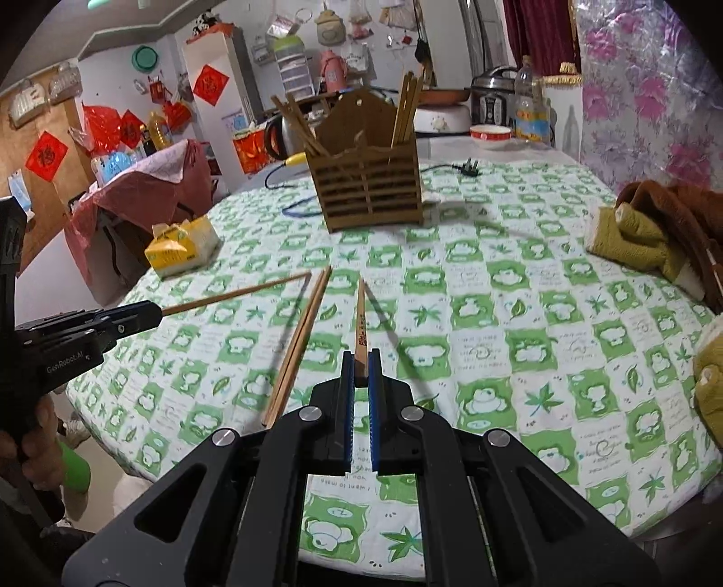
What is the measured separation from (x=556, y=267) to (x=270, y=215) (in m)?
0.479

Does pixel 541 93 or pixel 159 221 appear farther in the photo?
pixel 159 221

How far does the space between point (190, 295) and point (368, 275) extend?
27.1cm

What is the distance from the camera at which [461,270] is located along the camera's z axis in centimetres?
28.8

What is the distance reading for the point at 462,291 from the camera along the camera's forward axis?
26.5 cm

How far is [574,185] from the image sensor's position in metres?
0.399

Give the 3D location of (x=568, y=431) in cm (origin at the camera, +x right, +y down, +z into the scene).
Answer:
(14.5, 10.0, 13.6)

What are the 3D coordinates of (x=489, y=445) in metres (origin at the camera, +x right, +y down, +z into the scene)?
(0.035, 0.043, 0.062)

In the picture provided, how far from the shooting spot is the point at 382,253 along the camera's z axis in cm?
34.0

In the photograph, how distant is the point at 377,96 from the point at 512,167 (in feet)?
1.153

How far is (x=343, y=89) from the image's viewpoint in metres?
1.730

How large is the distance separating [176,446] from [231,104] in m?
2.643

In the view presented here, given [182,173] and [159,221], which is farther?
[182,173]

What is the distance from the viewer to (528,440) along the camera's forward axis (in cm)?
14.3

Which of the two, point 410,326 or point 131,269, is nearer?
point 410,326

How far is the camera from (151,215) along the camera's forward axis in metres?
1.283

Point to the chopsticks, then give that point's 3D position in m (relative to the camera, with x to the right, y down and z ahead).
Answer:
(294, 343), at (-0.063, 0.051, 0.251)

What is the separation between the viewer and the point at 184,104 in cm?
197.4
